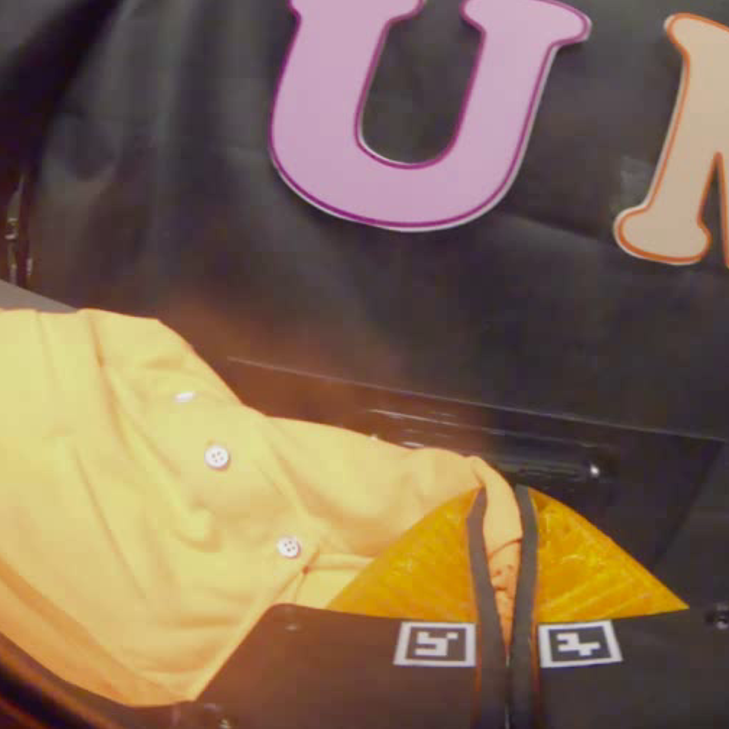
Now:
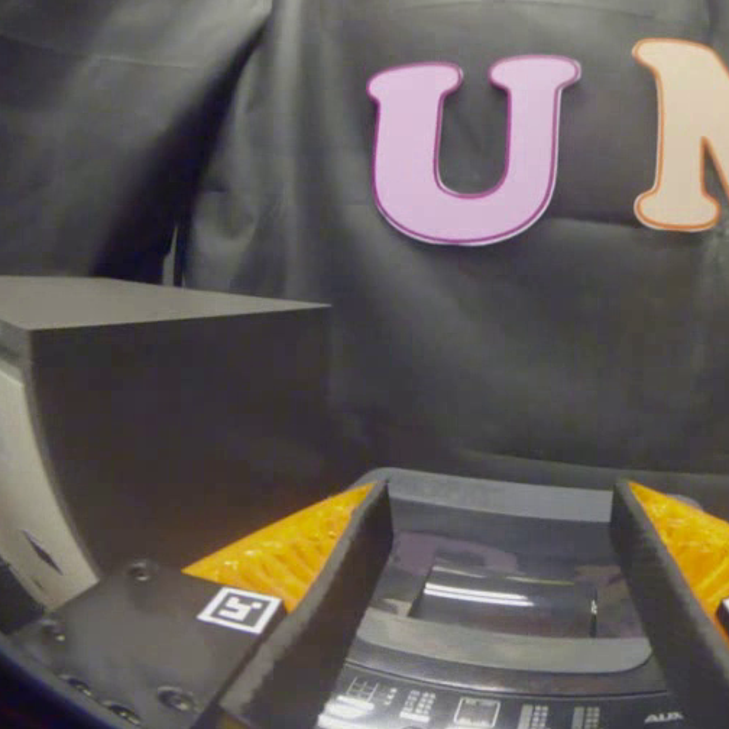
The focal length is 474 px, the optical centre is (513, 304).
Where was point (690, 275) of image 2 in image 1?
[651, 309]
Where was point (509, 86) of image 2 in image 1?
[487, 27]
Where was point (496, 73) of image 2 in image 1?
[473, 7]
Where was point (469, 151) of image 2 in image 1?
[407, 102]
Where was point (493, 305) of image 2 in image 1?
[402, 314]
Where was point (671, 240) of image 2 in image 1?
[643, 268]
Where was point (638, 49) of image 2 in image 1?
[672, 24]
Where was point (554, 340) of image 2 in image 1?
[471, 364]
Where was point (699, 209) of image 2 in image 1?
[688, 238]
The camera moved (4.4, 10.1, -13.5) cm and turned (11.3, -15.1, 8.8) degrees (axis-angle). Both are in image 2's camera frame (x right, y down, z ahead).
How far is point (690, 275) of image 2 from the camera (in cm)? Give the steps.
Match in image 1: (651, 309)
Lens distortion: too large to triangulate
Estimated depth: about 53.7 cm
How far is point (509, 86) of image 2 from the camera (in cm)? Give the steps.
Match in image 1: (487, 27)
Lens distortion: too large to triangulate
Estimated depth: about 54.9 cm
